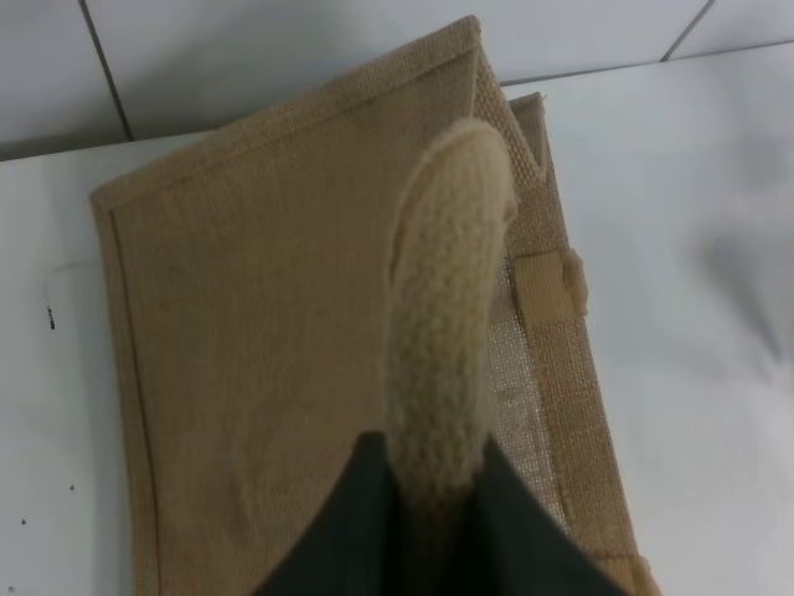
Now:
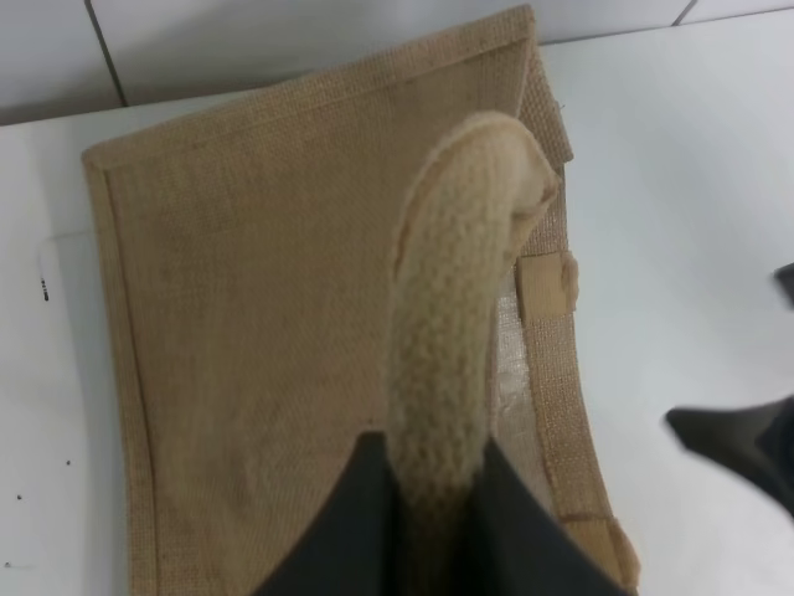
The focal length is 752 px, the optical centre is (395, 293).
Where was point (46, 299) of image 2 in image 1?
[52, 328]
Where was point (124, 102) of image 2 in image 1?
[130, 135]
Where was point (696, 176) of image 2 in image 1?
[687, 207]
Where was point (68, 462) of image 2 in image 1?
[72, 487]
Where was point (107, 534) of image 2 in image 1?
[109, 560]
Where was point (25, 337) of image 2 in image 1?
[31, 365]
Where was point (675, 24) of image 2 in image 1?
[663, 59]
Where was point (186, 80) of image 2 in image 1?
[191, 114]
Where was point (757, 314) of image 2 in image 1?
[748, 342]
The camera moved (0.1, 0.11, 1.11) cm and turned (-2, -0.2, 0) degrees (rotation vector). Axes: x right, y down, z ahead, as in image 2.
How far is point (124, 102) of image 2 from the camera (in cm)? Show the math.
Same point in image 1: (130, 135)
Lens distortion: small
With the camera's turn undone = (130, 135) rotated by (2, 0.2, 0) degrees = (131, 108)
Shift in x = 131 − 124 = 7 px, too small to triangulate
Depth ≈ 52.7 cm
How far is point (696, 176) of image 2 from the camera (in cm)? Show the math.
Same point in image 1: (687, 207)
Lens distortion: small
With the camera's turn undone = (687, 207) rotated by (2, 0.2, 0) degrees = (691, 180)
Shift in x = 691 − 696 = -5 px, too small to triangulate
Depth ≈ 55.4 cm
